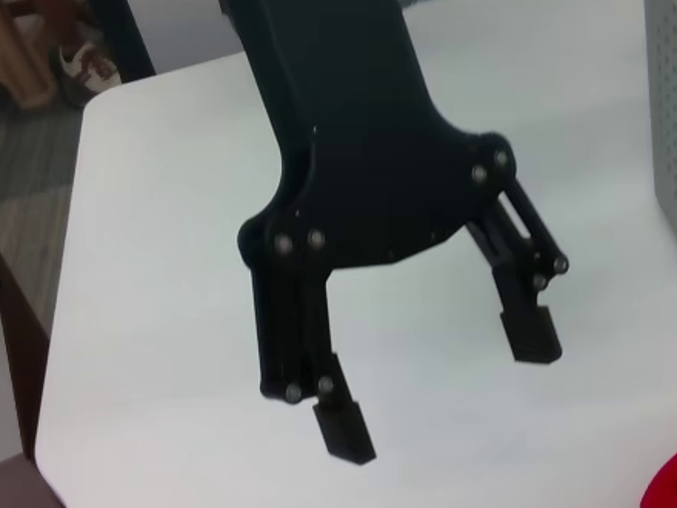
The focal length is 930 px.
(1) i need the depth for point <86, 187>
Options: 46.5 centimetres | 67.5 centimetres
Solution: 67.5 centimetres
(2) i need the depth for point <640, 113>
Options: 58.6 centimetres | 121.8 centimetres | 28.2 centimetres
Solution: 58.6 centimetres
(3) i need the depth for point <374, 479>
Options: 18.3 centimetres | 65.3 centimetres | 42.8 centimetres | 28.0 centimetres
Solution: 42.8 centimetres
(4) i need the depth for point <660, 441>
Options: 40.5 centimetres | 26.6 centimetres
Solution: 40.5 centimetres
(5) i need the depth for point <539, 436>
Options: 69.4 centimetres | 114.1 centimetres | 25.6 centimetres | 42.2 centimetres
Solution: 42.2 centimetres
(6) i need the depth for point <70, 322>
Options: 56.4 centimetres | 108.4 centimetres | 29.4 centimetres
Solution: 56.4 centimetres
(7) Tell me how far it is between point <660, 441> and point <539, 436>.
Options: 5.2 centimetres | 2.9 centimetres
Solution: 5.2 centimetres
